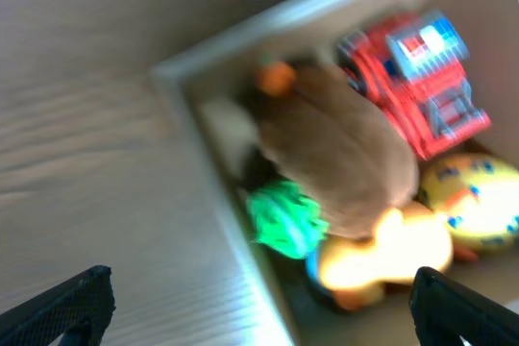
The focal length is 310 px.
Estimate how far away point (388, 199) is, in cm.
17.2
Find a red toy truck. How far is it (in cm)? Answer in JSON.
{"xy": [401, 58], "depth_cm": 18.1}
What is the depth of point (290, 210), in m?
0.187
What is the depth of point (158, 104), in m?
0.251
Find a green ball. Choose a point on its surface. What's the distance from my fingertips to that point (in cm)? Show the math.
Where the fingertips would meet: at (253, 283), depth: about 9.5 cm
Green ball: at (289, 225), depth: about 18.8 cm
Ahead = object depth - fingertip depth = 18.8 - 9.5 = 9.3 cm
Right of the fingertips: about 2.1 cm
Down from the fingertips: about -0.2 cm
Total distance = sqrt(ahead^2 + right^2 + down^2) = sqrt(9.3^2 + 2.1^2 + (-0.2)^2) = 9.5 cm
